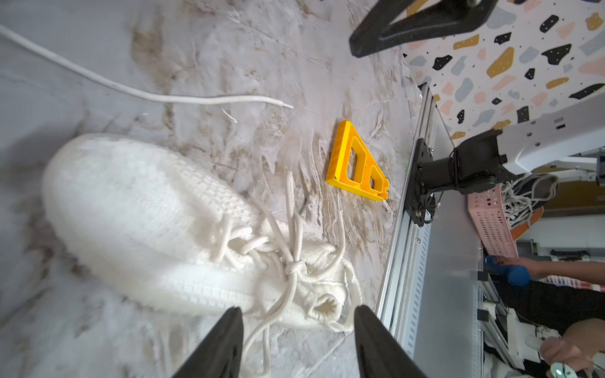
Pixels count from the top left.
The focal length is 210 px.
Should a hand pushing the shoe @ x=196, y=251 toward the gripper rest on its left side, camera's view?
a: no
b: yes
b
Which way, left or right, should the view swing so the shot moves off the knot @ x=297, y=266 and onto the shoe @ x=196, y=251?
a: right
b: left
b
